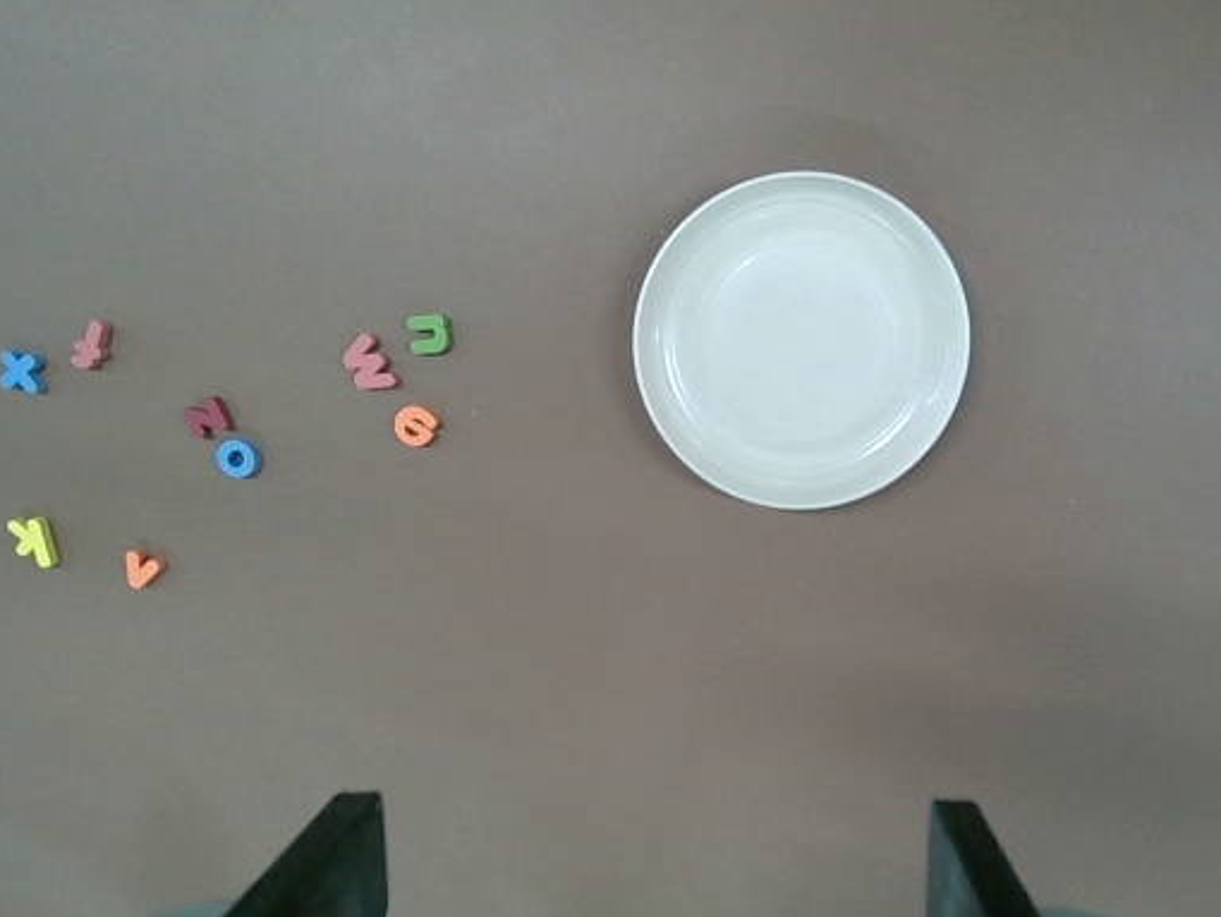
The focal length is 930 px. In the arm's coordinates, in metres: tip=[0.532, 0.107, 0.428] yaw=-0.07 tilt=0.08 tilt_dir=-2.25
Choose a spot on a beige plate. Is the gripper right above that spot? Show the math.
Beige plate: pixel (803, 338)
Where the gripper would land: (734, 455)
Error right in the image ≈ 0.042 m
Error up in the image ≈ 0.071 m
Image right, in the arm's axes = (cos(yaw), sin(yaw)) = (cos(-0.07), sin(-0.07)) = (0.998, -0.070)
Image up, in the arm's axes = (-sin(yaw), cos(yaw)) = (0.070, 0.998)
Move = error right * image right + error up * image up = 0.042 * (0.998, -0.070) + 0.071 * (0.070, 0.998) = (0.047, 0.068) m
New position = tip + move = (0.532, 0.107) + (0.047, 0.068) = (0.579, 0.175) m
Length of the move = sqrt(0.047^2 + 0.068^2) = 0.083 m
Lined up (within 0.02 m)? 0.083 >= 0.02, so no
